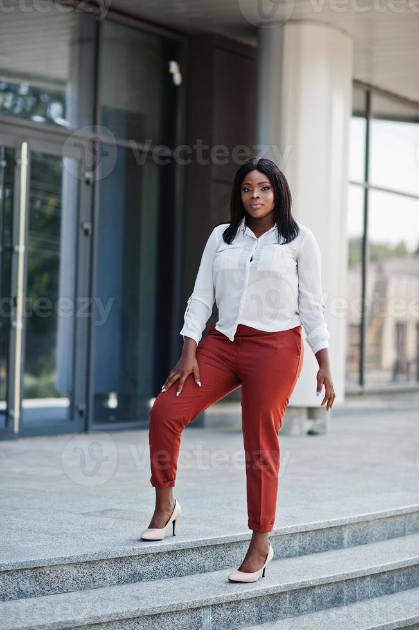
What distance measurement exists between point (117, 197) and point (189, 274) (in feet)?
3.78

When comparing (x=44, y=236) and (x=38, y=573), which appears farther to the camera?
(x=44, y=236)

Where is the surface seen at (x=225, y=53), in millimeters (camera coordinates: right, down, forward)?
(155, -2483, 16609)

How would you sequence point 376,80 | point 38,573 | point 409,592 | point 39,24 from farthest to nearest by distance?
1. point 376,80
2. point 39,24
3. point 409,592
4. point 38,573

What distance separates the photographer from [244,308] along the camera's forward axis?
22.5 ft

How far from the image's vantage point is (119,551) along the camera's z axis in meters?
6.95

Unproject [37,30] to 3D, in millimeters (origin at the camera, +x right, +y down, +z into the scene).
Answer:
(-1424, -2355, 14508)

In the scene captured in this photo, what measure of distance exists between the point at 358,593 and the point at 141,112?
8.90 metres

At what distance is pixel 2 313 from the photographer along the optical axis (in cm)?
1380

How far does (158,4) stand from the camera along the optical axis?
593 inches

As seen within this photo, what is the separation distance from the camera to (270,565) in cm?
772

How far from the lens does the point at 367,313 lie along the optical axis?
68.4 ft

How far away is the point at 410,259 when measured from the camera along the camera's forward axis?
871 inches

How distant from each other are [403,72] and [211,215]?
367 cm

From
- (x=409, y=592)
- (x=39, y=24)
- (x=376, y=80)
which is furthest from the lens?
(x=376, y=80)

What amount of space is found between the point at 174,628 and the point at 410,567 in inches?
84.5

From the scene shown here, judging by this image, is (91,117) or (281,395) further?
(91,117)

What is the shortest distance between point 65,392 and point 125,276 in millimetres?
1495

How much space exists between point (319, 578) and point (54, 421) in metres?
7.45

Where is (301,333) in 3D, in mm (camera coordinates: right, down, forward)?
(371, 74, 7105)

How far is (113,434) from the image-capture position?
596 inches

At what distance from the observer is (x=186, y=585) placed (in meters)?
6.97
